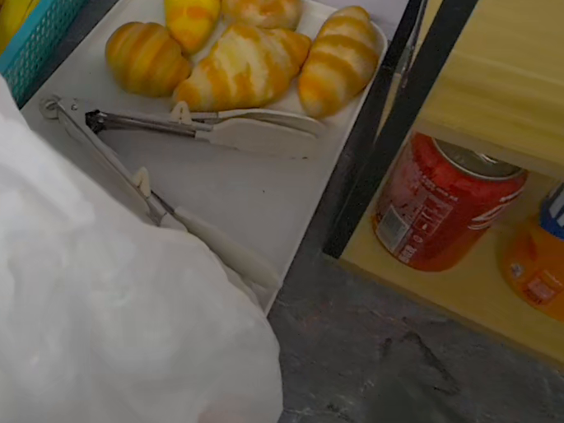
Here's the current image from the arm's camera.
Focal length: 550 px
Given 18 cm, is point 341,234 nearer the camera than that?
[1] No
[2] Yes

[1]

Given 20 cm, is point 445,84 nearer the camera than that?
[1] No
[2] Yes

[1]

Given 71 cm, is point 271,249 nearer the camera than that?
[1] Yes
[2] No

[1]

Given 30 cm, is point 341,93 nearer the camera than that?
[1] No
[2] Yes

[1]

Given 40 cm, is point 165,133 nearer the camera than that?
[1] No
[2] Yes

[1]

